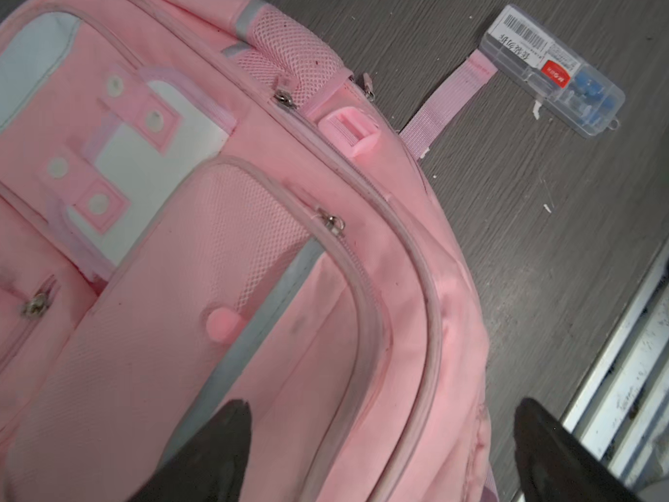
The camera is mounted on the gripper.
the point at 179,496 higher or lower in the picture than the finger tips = Lower
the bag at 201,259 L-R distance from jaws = Left: 8.8 cm
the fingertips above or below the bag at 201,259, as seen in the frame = Below
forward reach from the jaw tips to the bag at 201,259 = 8.6 cm
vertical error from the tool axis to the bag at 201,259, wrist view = Up: 0.2 cm
